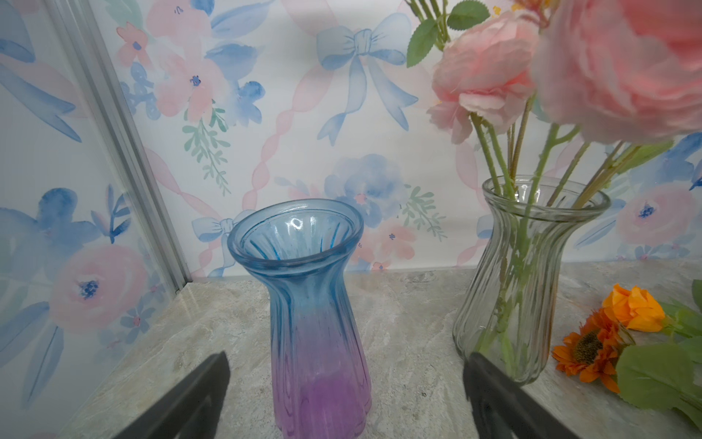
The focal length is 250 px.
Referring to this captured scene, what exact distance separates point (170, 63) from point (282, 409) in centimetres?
47.6

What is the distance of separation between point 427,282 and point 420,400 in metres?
0.207

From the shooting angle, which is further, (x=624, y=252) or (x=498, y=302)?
(x=624, y=252)

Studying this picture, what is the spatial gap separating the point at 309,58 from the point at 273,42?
57 millimetres

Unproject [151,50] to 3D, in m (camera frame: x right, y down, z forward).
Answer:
(-0.297, -0.248, 0.375)

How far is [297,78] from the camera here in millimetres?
393

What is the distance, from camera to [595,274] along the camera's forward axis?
45.3 cm

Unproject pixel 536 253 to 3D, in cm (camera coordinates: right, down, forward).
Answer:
(18.4, 2.7, 23.8)

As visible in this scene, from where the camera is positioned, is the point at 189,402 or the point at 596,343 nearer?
the point at 189,402

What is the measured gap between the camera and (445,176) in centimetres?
45.7

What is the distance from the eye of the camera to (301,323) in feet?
0.622

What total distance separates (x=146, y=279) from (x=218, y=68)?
0.379 m

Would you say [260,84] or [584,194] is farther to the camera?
[260,84]

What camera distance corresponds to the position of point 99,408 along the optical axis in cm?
29.9

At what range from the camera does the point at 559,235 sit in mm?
221

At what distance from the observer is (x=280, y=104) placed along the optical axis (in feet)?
1.340

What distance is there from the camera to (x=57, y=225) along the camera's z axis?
1.095 ft
